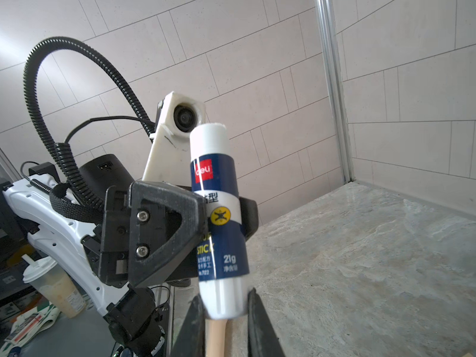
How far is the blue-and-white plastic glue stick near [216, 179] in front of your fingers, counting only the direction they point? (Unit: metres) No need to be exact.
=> I'd say 0.03 metres.
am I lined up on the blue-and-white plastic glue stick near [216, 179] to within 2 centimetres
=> nope
